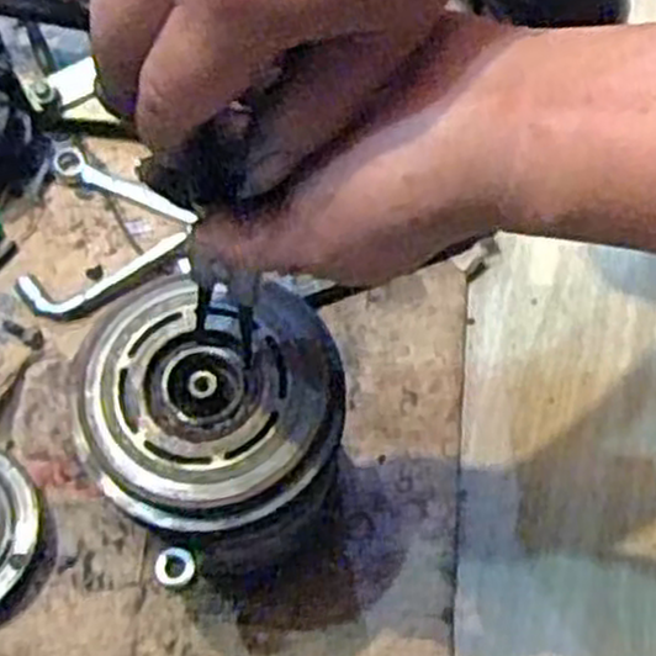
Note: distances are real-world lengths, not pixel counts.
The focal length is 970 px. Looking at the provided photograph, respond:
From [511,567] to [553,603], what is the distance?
29mm

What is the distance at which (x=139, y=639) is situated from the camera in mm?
532

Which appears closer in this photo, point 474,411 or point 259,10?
point 259,10

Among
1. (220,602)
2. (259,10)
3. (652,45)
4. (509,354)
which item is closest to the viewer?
(259,10)

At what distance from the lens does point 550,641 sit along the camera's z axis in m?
0.526

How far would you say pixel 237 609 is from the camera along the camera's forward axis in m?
0.535

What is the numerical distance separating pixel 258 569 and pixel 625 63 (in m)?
0.365

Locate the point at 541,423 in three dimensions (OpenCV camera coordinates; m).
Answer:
(0.128, 0.057, 0.578)

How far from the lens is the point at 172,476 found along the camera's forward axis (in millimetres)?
394

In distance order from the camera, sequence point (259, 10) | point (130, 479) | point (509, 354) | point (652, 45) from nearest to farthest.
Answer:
point (259, 10) < point (652, 45) < point (130, 479) < point (509, 354)

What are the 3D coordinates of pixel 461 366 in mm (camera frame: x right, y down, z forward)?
(81, 24, 587)

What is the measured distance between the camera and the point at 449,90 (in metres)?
0.279

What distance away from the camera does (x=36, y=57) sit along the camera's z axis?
0.682m

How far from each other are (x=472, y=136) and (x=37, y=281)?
39.7 cm

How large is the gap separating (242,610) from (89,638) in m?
0.086

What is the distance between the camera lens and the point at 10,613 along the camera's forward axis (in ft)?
1.763

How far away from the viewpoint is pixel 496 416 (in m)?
0.579

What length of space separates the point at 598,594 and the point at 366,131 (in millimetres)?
357

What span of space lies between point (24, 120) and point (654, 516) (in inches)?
17.92

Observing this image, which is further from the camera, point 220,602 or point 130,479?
point 220,602

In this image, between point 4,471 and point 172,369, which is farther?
point 4,471

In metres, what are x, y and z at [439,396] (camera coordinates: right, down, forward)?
(0.067, 0.041, 0.581)

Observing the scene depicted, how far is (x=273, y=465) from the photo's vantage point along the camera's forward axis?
0.395 m
